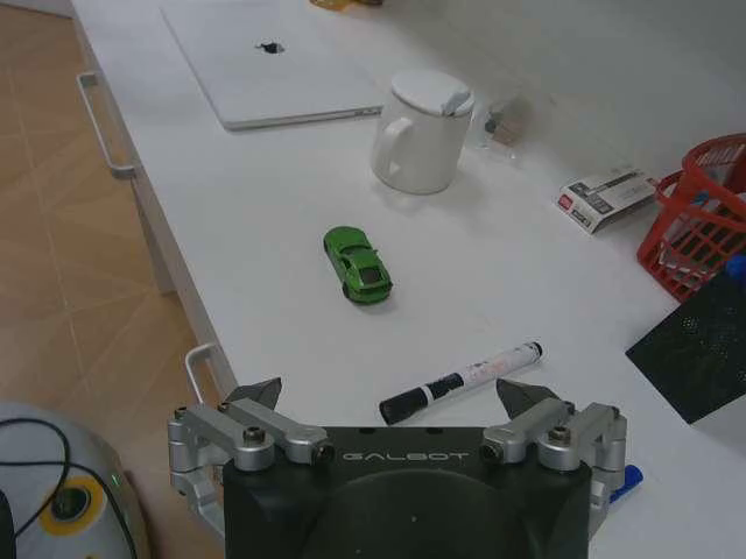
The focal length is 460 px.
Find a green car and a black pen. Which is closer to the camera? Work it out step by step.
Green car: pixel (358, 264), depth: about 36.9 cm
Black pen: pixel (461, 381), depth: about 33.3 cm
Compare the depths: 33.3 < 36.9
Answer: black pen
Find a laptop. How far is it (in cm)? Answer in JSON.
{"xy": [274, 70], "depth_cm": 56.6}
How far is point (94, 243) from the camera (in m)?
1.288
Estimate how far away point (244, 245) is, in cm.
39.3
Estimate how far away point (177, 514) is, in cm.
91.5
